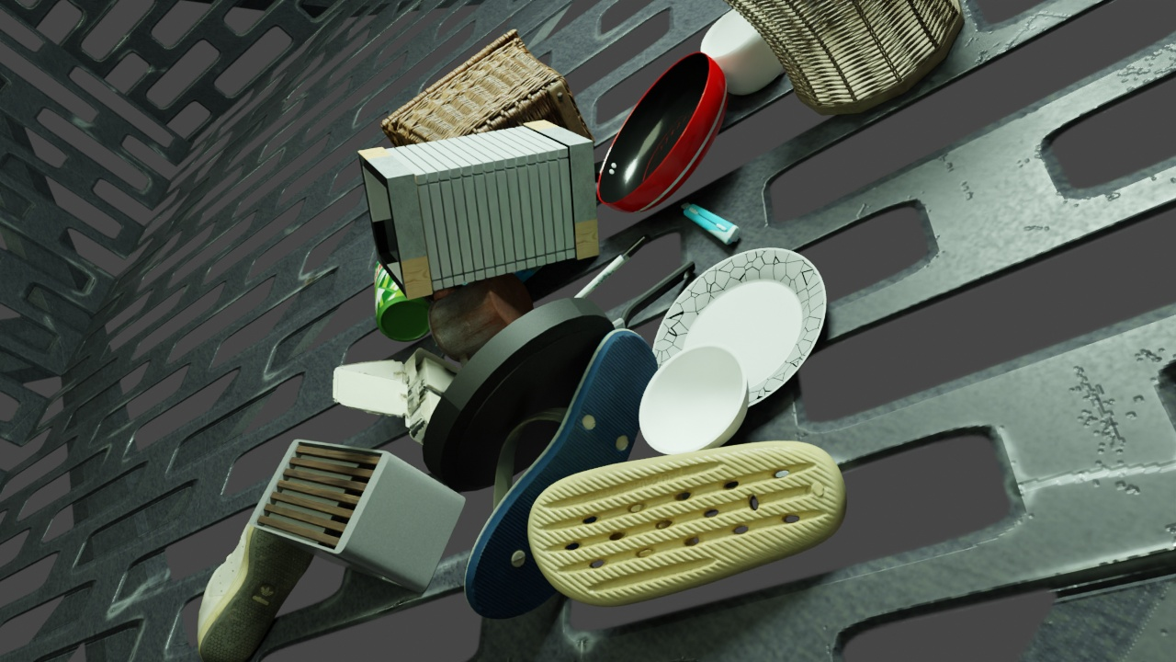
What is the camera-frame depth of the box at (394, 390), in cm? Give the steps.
Opposite edges: (335, 368), (431, 415)
True span parallel to the image plane ≈ 12.5 cm
Apparent span = sqrt((431 - 335)^2 + (415 - 368)^2) = 107 px
Focal length ≈ 840 px
Depth = focal length * true span / apparent span = 840 * 12.5 / 107 = 98.1 cm
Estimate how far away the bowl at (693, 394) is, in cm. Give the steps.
Opposite edges: (641, 400), (748, 400)
True span parallel to the image plane ≈ 9.5 cm
Apparent span = 748 - 641 = 107 px
Depth = focal length * true span / apparent span = 840 * 9.5 / 107 = 74.6 cm
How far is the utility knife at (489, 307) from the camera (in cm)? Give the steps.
Opposite edges: (429, 329), (532, 301)
True span parallel to the image plane ≈ 14.6 cm
Apparent span = sqrt((532 - 429)^2 + (329 - 301)^2) = 107 px
Depth = focal length * true span / apparent span = 840 * 14.6 / 107 = 114.6 cm
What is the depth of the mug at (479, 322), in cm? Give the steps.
Opposite edges: (434, 341), (517, 275)
True span parallel to the image plane ≈ 13.3 cm
Apparent span = sqrt((517 - 434)^2 + (341 - 275)^2) = 106 px
Depth = focal length * true span / apparent span = 840 * 13.3 / 106 = 105.4 cm
